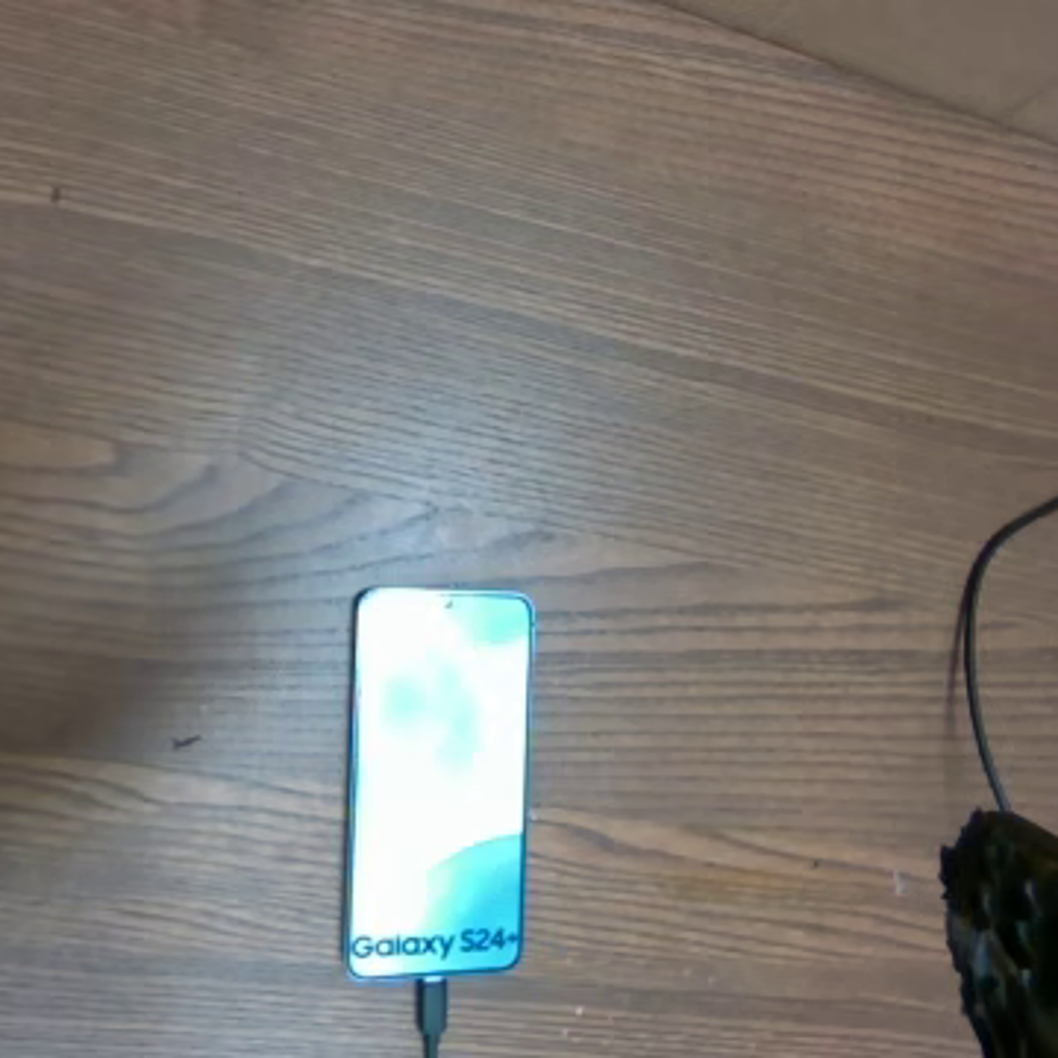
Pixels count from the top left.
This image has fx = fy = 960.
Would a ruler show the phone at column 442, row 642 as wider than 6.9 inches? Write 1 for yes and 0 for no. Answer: 0
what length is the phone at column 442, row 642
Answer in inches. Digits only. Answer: 6.1
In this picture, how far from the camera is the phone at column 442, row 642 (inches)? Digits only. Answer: 15.4
